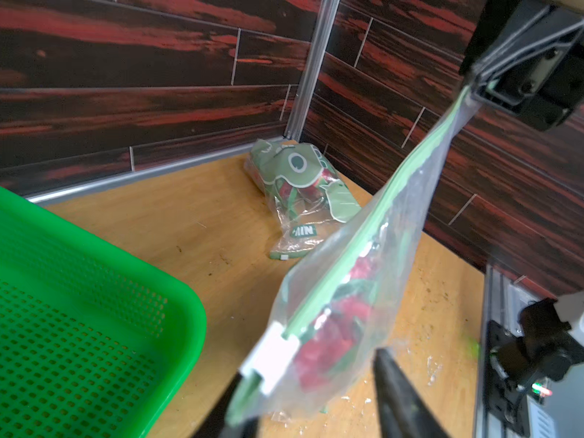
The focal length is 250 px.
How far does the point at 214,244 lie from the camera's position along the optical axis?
1.494ft

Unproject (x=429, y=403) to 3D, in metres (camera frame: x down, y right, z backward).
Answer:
(0.263, 0.210, -0.352)

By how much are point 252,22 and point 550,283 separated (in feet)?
3.076

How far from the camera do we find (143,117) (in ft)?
1.621

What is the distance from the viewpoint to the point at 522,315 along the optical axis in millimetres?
383

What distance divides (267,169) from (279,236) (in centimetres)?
13.0

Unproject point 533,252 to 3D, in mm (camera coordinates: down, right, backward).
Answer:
(81, 623, -576)

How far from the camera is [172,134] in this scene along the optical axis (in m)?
0.562

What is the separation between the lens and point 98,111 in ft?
1.422

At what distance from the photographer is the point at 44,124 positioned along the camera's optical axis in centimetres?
39.4

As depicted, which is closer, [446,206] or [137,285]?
[137,285]

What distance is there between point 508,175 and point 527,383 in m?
0.425

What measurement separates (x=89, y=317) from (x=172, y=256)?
0.408 ft

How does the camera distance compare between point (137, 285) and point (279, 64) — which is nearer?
point (137, 285)

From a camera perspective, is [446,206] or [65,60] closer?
[65,60]

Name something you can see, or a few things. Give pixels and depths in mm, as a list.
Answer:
- white plastic slider (272,357): 69 mm

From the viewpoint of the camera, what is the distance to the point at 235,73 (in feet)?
1.933

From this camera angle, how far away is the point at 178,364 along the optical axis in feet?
0.789
